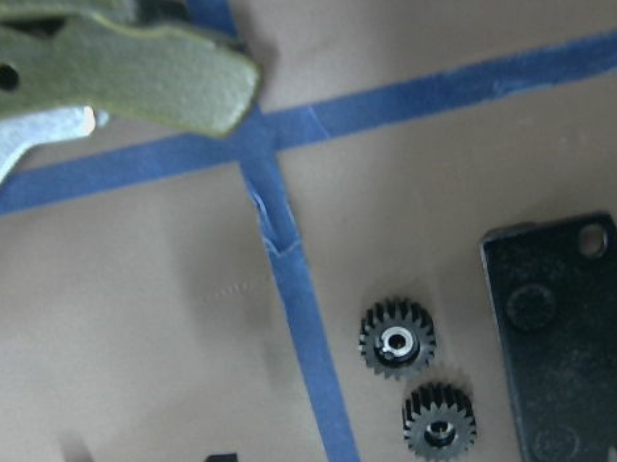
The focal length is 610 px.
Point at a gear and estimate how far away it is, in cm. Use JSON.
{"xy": [440, 427], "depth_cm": 18.4}
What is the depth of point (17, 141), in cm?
14.7
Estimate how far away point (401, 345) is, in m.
0.17
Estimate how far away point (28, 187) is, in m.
0.16
